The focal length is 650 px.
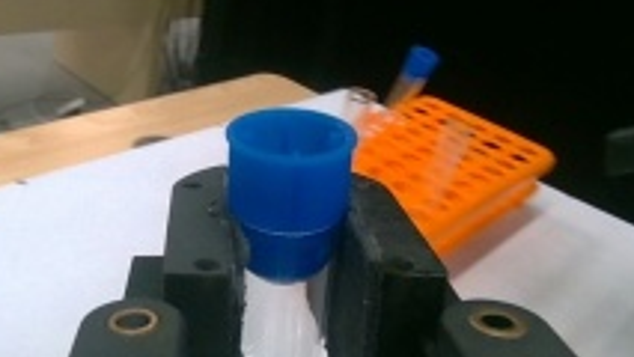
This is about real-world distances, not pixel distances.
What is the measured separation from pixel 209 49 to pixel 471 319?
1556 mm

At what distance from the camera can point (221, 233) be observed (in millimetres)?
87

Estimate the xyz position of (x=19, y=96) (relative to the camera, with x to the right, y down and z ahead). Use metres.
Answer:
(-0.946, -0.264, 1.949)

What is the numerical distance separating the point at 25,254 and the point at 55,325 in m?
0.064

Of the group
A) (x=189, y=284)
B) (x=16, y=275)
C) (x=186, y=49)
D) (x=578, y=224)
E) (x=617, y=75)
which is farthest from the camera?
(x=186, y=49)

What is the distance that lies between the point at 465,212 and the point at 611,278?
13.7 centimetres

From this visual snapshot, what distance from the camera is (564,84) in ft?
3.713

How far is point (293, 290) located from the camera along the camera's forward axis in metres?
0.096

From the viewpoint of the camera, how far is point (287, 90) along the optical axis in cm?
73.3

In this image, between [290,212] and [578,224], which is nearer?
[290,212]

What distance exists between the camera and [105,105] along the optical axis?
204.5 cm

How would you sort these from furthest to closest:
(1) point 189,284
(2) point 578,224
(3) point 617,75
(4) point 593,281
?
(3) point 617,75, (2) point 578,224, (4) point 593,281, (1) point 189,284

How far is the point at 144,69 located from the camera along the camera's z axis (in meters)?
1.949

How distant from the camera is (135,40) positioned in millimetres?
1934

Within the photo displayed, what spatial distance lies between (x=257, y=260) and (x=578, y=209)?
55.0 centimetres

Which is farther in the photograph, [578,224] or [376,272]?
[578,224]

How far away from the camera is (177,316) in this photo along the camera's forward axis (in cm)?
7.0

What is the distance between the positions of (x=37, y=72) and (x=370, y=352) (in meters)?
2.288

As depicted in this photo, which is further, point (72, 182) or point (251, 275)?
point (72, 182)

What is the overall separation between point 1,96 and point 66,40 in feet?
1.125

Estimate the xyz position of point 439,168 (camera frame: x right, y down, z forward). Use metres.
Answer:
(0.068, -0.005, 0.394)

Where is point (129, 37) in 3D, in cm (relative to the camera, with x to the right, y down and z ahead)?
(-58.0, -43.7, 195.2)

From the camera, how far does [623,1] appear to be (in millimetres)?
1049
